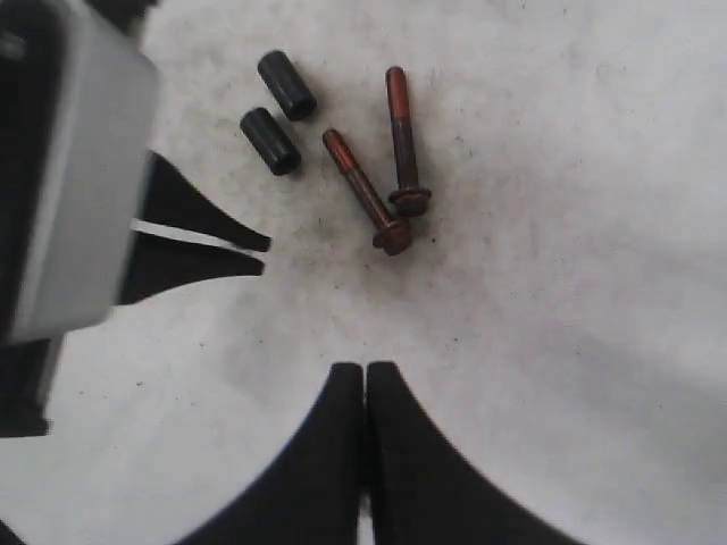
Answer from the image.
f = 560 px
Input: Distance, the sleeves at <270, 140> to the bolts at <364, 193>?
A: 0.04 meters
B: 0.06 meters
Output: B
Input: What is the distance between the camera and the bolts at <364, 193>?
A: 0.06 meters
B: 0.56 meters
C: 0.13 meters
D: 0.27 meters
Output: D
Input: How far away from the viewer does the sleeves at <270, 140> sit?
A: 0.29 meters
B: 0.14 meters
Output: A
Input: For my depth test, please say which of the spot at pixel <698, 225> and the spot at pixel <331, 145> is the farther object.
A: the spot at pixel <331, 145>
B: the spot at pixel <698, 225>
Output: A
